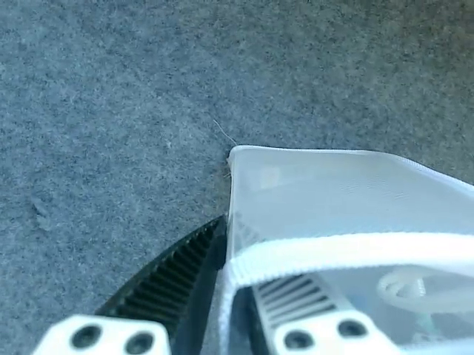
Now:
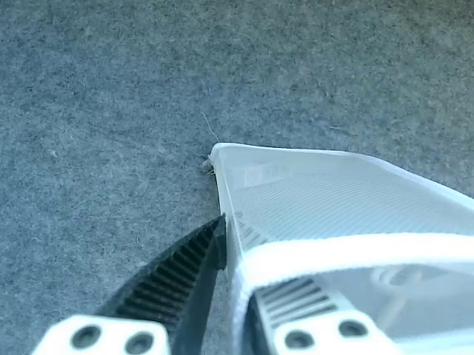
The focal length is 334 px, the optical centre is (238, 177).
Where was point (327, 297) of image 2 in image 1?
on the gripper
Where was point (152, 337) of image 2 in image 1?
on the gripper
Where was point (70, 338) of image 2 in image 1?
on the gripper
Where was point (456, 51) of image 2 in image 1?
out of view
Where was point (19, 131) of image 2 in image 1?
[152, 106]
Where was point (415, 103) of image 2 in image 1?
out of view
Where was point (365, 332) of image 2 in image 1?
on the gripper
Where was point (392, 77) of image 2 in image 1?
out of view
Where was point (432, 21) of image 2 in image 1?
out of view
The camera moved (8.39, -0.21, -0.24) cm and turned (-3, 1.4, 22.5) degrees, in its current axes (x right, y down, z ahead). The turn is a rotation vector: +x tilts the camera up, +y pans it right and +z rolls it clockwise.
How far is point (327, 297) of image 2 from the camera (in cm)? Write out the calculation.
In image 1: it moves with the camera, so can't triangulate
Estimated depth ~ 8.8 cm
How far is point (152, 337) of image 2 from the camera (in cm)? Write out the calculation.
In image 1: it moves with the camera, so can't triangulate
Estimated depth ~ 7.3 cm
